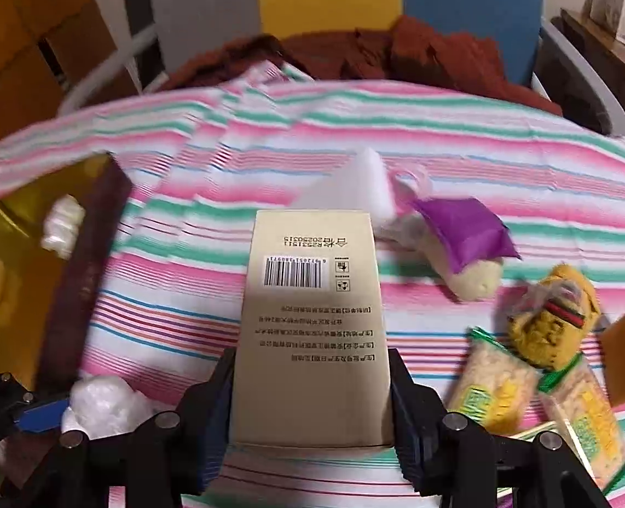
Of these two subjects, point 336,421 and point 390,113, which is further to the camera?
point 390,113

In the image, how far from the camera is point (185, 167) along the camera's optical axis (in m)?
0.327

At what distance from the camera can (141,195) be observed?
32.0 centimetres

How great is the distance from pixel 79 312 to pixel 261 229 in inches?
8.66

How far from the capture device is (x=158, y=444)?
63mm

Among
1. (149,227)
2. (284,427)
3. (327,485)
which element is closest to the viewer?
(284,427)

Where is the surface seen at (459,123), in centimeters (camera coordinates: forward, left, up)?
(29.3, -14.4, 12.8)

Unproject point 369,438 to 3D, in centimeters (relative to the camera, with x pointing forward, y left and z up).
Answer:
(8.3, -1.6, -5.1)

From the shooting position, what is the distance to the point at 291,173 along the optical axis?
0.298m

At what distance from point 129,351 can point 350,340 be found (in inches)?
8.21

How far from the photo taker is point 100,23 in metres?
0.952

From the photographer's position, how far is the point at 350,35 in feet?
2.123

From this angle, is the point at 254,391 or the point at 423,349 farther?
the point at 423,349

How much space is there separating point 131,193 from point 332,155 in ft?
0.701

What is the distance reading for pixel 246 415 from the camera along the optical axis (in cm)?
8.6

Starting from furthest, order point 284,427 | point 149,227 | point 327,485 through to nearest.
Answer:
point 149,227, point 327,485, point 284,427

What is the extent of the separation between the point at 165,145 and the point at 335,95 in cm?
20.4

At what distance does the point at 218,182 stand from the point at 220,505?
270 mm

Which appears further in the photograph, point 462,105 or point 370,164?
point 462,105

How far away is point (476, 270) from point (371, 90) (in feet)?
0.771

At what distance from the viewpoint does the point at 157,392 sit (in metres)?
0.213

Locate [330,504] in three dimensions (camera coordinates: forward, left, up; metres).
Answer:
(0.163, -0.012, -0.150)

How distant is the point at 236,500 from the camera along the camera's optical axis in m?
0.170
